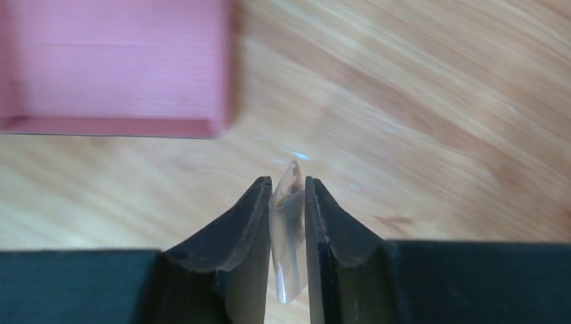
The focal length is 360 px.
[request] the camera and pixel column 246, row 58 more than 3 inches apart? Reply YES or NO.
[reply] YES.
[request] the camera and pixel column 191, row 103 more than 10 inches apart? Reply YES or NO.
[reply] NO.
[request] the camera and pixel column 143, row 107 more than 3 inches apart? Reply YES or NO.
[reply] YES.
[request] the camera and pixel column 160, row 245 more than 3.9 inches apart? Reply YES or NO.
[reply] YES.
